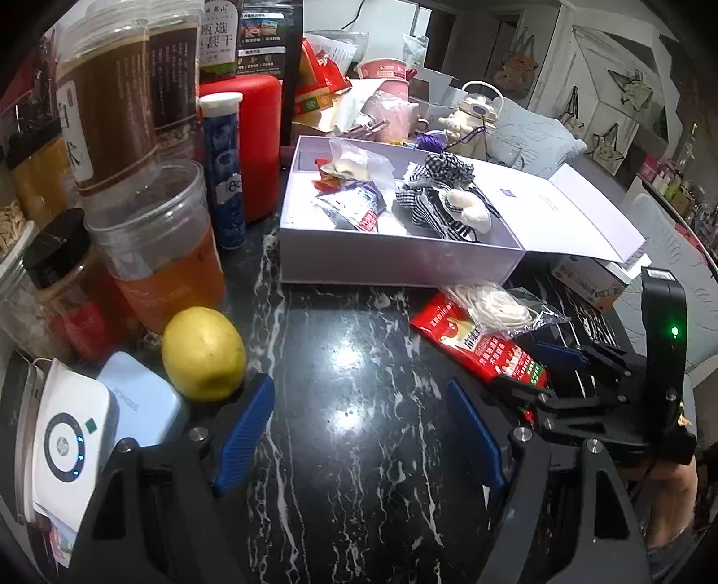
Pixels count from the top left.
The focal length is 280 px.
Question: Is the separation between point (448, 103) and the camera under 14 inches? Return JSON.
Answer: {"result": false}

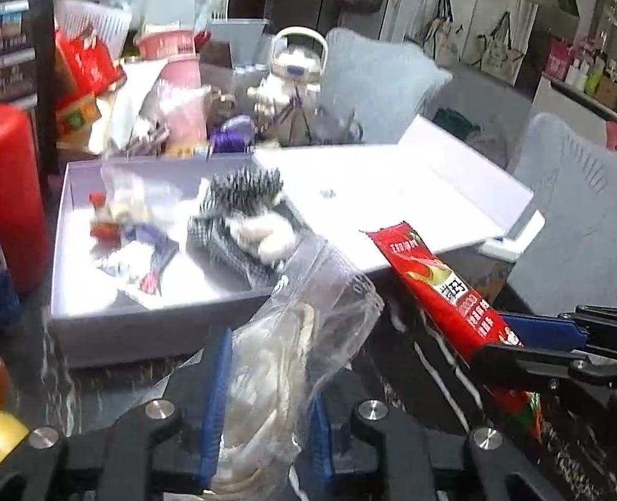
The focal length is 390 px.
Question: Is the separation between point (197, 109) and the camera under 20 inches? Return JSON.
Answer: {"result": true}

